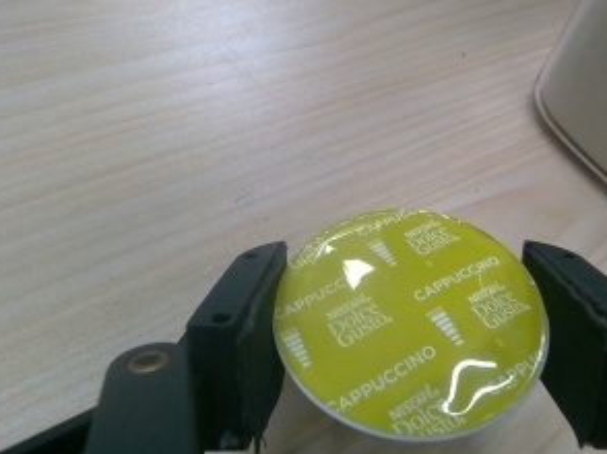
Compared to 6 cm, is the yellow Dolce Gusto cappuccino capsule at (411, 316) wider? No
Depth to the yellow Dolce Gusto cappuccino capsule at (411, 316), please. About 0.074 m from the camera.
